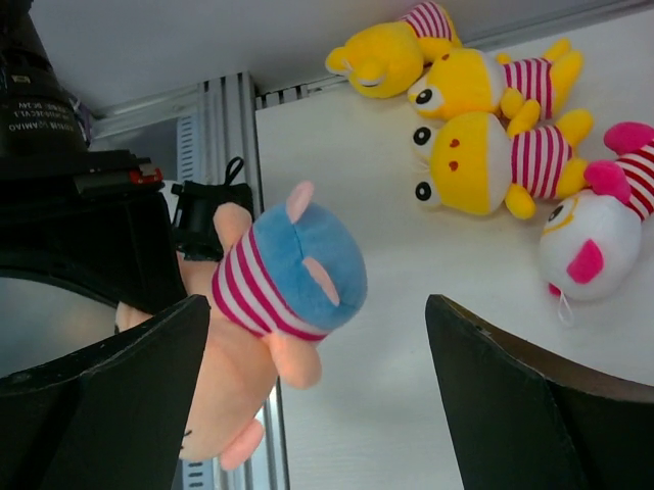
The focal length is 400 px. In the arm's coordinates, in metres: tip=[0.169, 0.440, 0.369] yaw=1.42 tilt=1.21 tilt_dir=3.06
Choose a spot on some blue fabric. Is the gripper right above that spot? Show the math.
Blue fabric: at (319, 237)
Where the gripper would land: (372, 361)
Error right in the image ≈ -0.012 m
Error up in the image ≈ 0.054 m
Image right, in the arm's axes = (cos(yaw), sin(yaw)) = (cos(1.42), sin(1.42)) = (0.150, 0.989)
Image up, in the arm's axes = (-sin(yaw), cos(yaw)) = (-0.989, 0.150)
Move = error right · image right + error up · image up = -0.012 · (0.150, 0.989) + 0.054 · (-0.989, 0.150) = (-0.055, -0.004) m
New position = tip + move = (0.169, 0.440) + (-0.055, -0.004) = (0.114, 0.436) m
Length of the move = √((-0.055)² + (-0.004)²) = 0.055 m
Lined up (within 0.02 m)? 0.055 ≥ 0.02, so no
